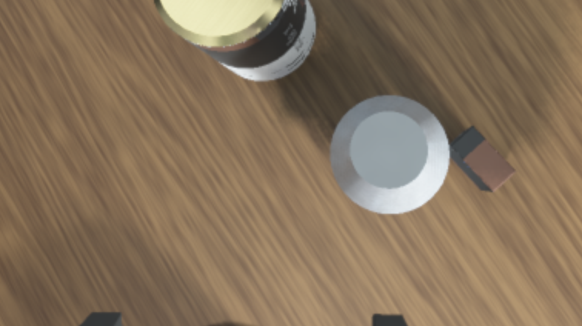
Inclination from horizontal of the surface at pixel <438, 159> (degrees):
66
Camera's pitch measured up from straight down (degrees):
8
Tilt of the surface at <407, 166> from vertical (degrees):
90
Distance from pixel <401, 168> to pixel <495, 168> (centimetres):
11
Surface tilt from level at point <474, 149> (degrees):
0
